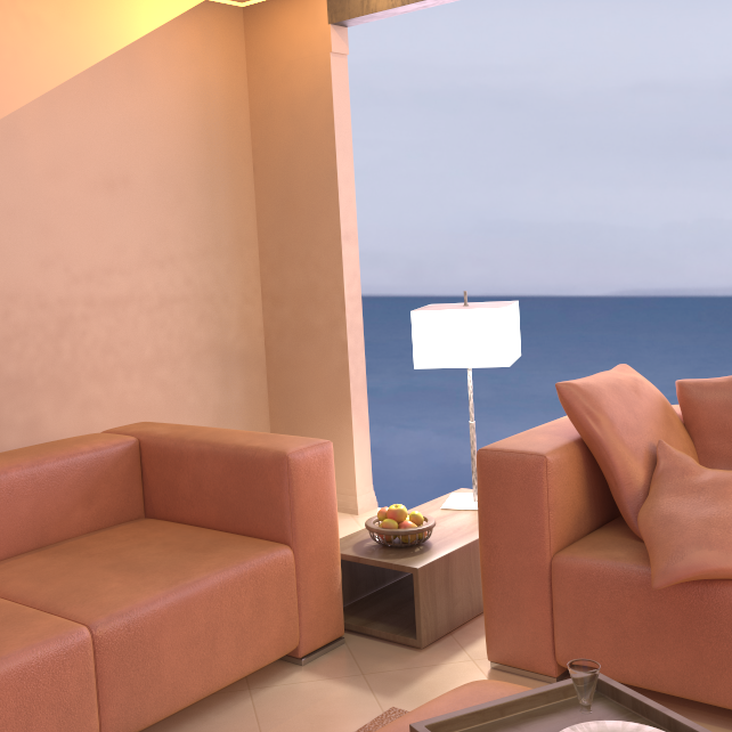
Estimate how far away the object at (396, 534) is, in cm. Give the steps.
Edge pixels: (365, 527), (435, 526)
Real size ≈ 23.3 cm
Size in pixels = √((435 − 365)² + (527 − 526)²) = 70 px
Focal length ≈ 1010 px
Distance from the camera = focal length × real size / size in pixels = 1010 × 23.3 / 70 = 336.2 cm
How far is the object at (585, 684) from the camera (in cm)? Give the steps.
Edge pixels: (592, 660), (581, 707)
Real size ≈ 9.2 cm
Size in pixels = √((592 − 581)² + (707 − 660)²) = 48 px
Distance from the camera = focal length × real size / size in pixels = 1010 × 9.2 / 48 = 193.6 cm
